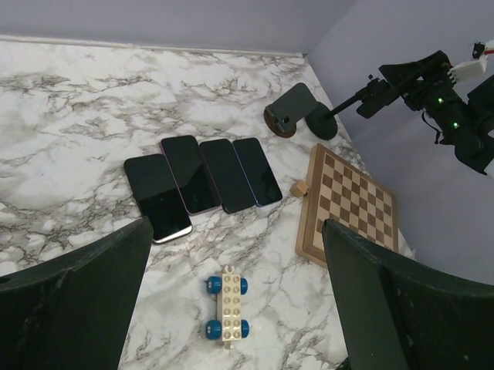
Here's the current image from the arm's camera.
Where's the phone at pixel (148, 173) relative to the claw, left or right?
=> Left
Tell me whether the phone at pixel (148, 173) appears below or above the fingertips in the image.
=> Above
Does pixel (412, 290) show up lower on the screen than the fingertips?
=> Yes
